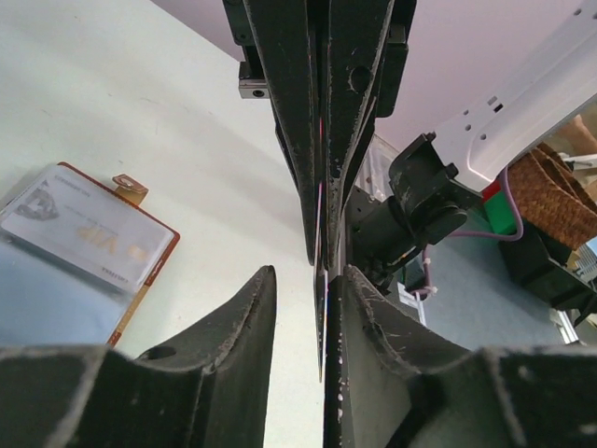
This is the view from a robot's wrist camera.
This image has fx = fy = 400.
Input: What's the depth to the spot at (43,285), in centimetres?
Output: 24.2 cm.
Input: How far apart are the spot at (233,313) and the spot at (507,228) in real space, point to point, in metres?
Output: 0.738 m.
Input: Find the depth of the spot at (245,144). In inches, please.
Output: 18.6 in.
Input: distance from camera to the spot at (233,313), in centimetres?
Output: 9.7 cm.
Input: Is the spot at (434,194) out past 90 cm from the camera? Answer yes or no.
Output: No.
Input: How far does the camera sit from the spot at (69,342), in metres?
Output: 0.232 m.
